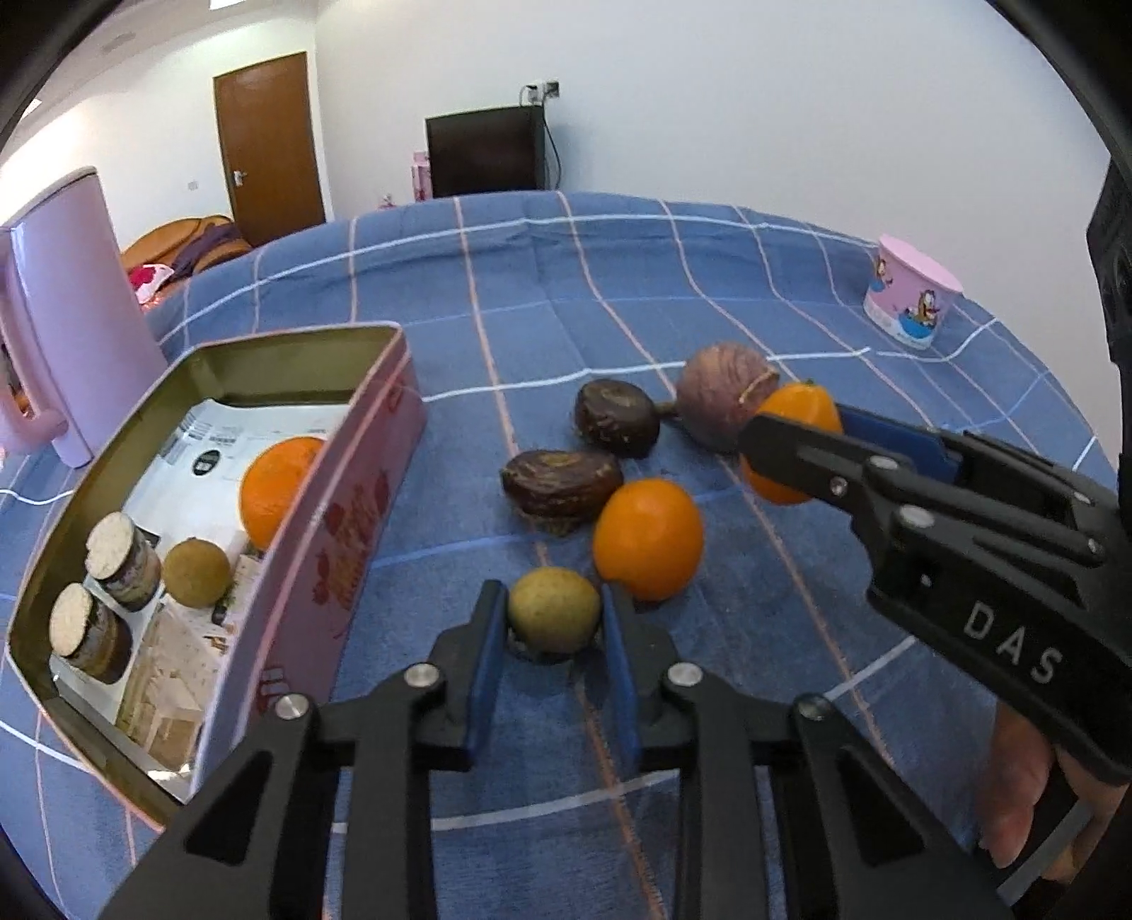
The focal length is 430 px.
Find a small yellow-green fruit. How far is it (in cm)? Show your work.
Position in the image: (552, 605)
Opposite edges: (550, 652), (558, 568)
Apparent span = √((558 − 550)² + (652 − 568)²) = 84 px
Actual span ≈ 2.3 cm
Distance from the camera = focal length × actual span ÷ apparent span = 430 × 2.3 ÷ 84 = 11.8 cm
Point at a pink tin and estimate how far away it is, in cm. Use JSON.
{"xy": [898, 279], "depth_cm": 27.2}
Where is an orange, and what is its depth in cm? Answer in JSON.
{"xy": [650, 529], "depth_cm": 12.3}
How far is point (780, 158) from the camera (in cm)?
77.8
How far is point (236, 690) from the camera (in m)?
0.07
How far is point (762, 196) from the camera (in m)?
0.89
